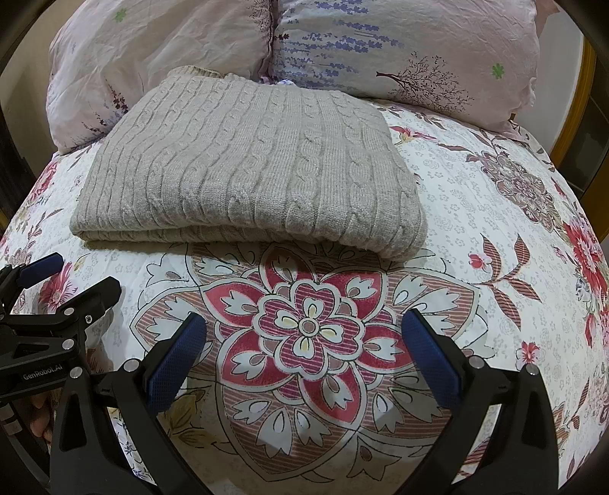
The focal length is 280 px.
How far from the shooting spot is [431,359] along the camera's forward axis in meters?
0.079

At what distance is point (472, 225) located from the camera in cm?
17.8

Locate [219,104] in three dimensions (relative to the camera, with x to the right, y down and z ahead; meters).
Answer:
(-0.078, -0.134, 0.191)

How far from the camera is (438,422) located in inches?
4.20

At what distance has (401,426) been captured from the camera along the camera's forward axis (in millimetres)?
106

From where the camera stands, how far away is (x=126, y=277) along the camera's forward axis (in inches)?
4.95

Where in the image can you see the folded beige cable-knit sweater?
[247, 167]

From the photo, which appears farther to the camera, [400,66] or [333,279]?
[400,66]

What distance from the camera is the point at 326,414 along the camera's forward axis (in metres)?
0.110

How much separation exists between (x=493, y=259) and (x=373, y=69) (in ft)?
0.867

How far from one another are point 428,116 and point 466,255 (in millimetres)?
232

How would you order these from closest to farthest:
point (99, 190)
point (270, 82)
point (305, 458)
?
1. point (305, 458)
2. point (99, 190)
3. point (270, 82)

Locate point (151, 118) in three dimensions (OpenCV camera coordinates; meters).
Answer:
(-0.129, -0.117, 0.169)

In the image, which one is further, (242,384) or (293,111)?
(293,111)

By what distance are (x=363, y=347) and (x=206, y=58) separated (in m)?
0.361

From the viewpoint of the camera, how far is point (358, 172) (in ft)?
0.503

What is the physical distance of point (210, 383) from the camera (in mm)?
117

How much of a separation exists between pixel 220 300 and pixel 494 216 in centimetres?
21.4
